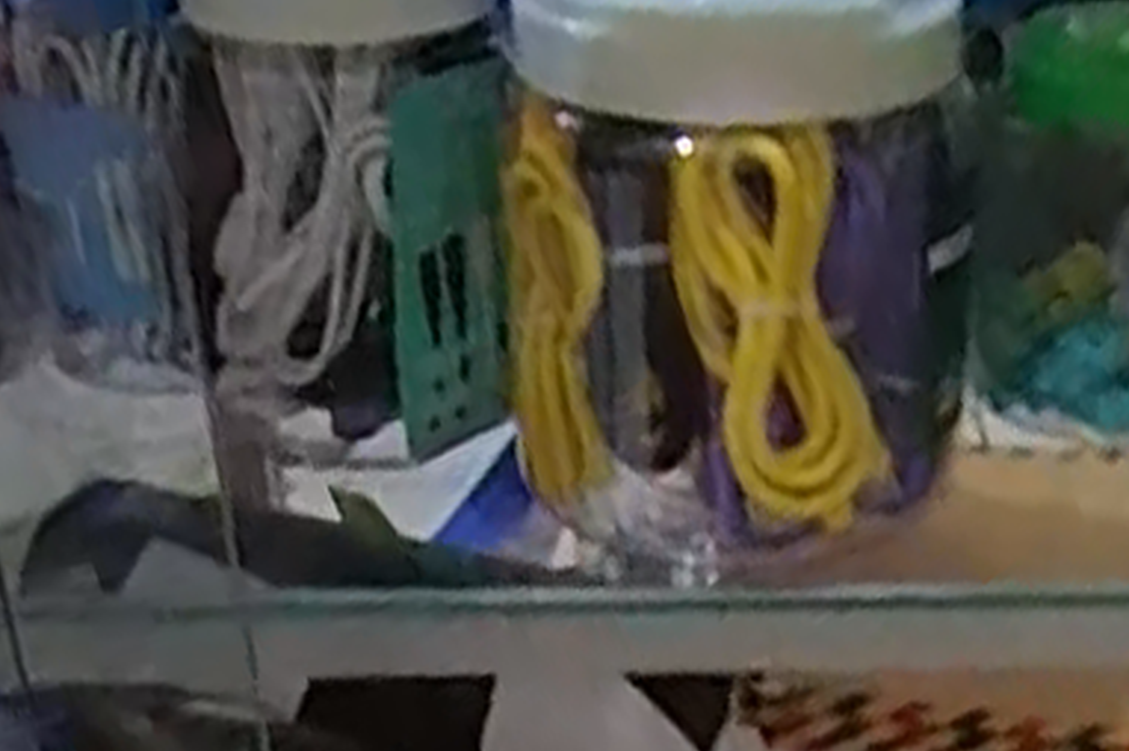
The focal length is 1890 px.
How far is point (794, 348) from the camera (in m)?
0.527
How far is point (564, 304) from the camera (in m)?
0.584
